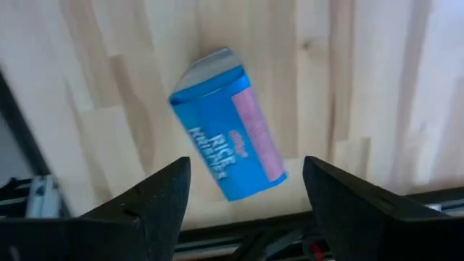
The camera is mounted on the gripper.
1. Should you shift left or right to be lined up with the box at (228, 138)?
Left.
